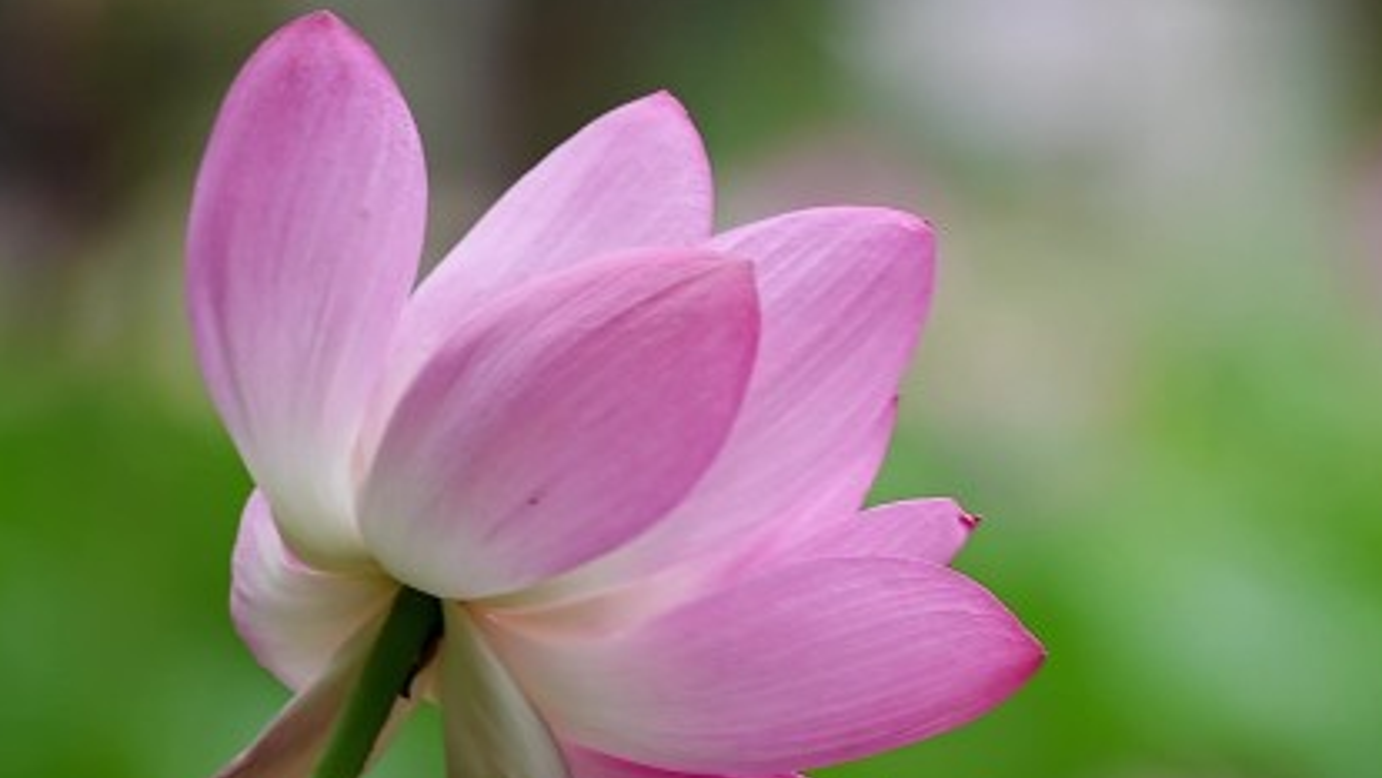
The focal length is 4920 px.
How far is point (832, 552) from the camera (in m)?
0.93
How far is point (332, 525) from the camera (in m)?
0.95
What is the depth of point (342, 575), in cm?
95.6
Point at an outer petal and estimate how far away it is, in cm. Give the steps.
Pixel: (782, 666)
Opposite edges: (535, 692), (1036, 646)
Apparent span = √((1036 - 535)² + (692 - 646)²) = 503 px
True span ≈ 9.5 cm
Depth = focal length × true span / apparent span = 4920 × 9.5 / 503 = 92.9 cm
